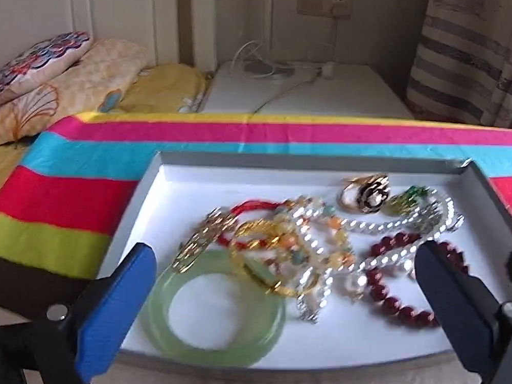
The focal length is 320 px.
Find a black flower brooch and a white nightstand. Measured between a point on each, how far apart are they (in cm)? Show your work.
Black flower brooch: at (371, 197), depth ≈ 23.6 cm
White nightstand: at (338, 91), depth ≈ 81.7 cm
Difference across the image ≈ 21.8 cm
Depth difference = 81.7 - 23.6 = 58.1 cm
Straight-line distance = √(difference across the image² + depth difference²) = √(21.8² + 58.1²) = 62.1 cm
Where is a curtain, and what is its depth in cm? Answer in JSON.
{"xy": [506, 0], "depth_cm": 55.0}
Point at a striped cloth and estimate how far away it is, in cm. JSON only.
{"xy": [92, 179], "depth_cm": 26.3}
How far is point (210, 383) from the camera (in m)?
0.13
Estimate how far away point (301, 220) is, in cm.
21.3
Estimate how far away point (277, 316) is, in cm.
15.3
